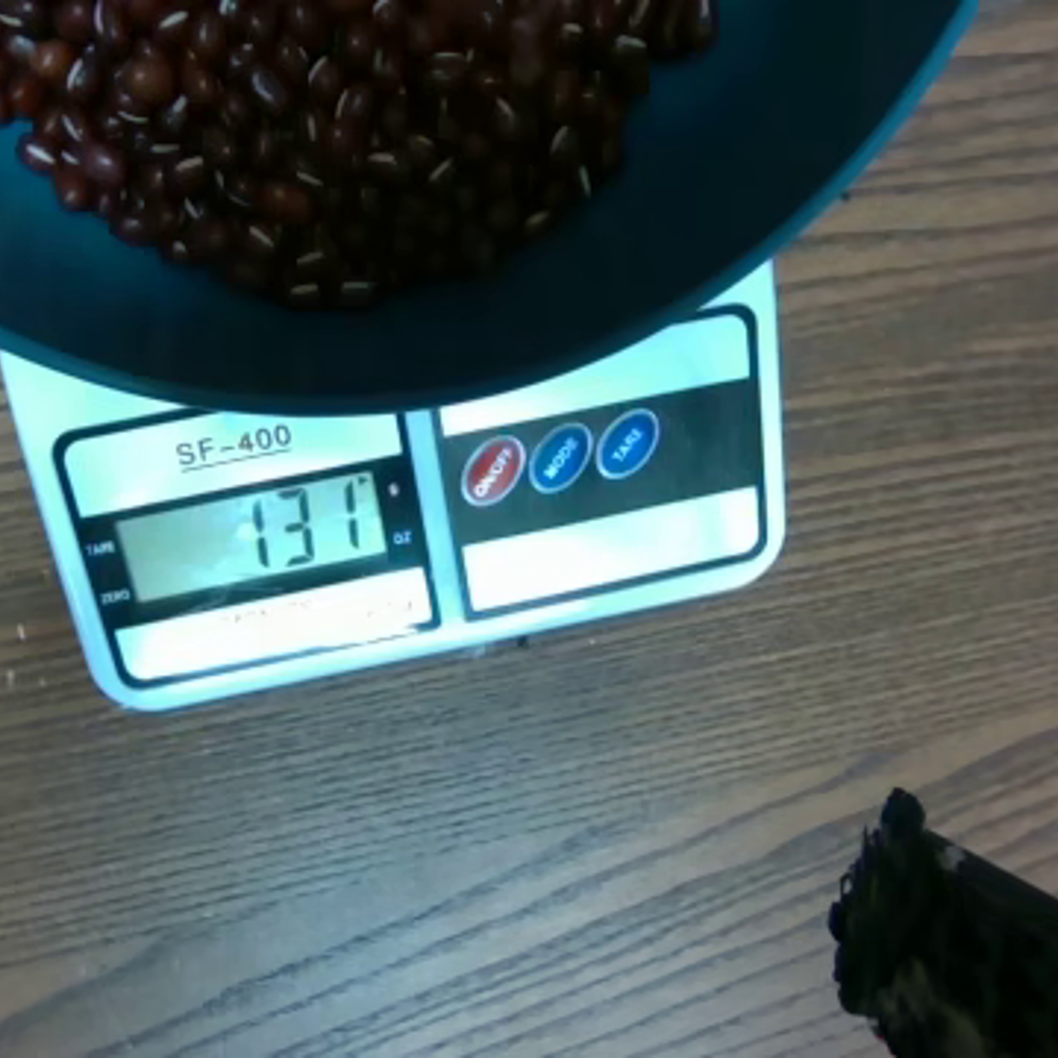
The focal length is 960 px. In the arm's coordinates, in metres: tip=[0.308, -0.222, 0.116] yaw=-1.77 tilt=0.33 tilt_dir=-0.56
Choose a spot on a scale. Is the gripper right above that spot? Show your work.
Scale: pixel (606, 559)
Where the gripper would land: (354, 614)
Error right in the picture ≈ 0.054 m
Error up in the picture ≈ 0.012 m
Picture right, in the arm's axes = (cos(yaw), sin(yaw)) = (cos(-1.77), sin(-1.77)) = (-0.198, -0.980)
Picture up, in the arm's axes = (-sin(yaw), cos(yaw)) = (0.980, -0.198)
Move = error right · picture right + error up · picture up = 0.054 · (-0.198, -0.980) + 0.012 · (0.980, -0.198) = (0.001, -0.055) m
New position = tip + move = (0.308, -0.222) + (0.001, -0.055) = (0.309, -0.277) m
Length of the move = √(0.001² + (-0.055)²) = 0.055 m
Lined up (within 0.02 m)? 0.055 ≥ 0.02, so no
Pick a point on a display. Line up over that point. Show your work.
Display: pixel (257, 536)
Where the gripper would land: (354, 614)
Error right in the picture ≈ -0.020 m
Error up in the picture ≈ 0.017 m
Picture right, in the arm's axes = (cos(yaw), sin(yaw)) = (cos(-1.77), sin(-1.77)) = (-0.198, -0.980)
Picture up, in the arm's axes = (-sin(yaw), cos(yaw)) = (0.980, -0.198)
Move = error right · picture right + error up · picture up = -0.020 · (-0.198, -0.980) + 0.017 · (0.980, -0.198) = (0.021, 0.016) m
New position = tip + move = (0.308, -0.222) + (0.021, 0.016) = (0.329, -0.206) m
Length of the move = √(0.021² + 0.016²) = 0.026 m
Lined up before moving (within 0.02 m)? 0.026 ≥ 0.02, so no
